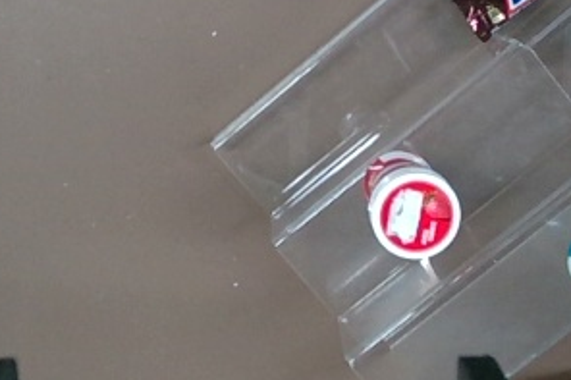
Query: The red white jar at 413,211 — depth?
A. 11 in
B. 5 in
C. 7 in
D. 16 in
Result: D
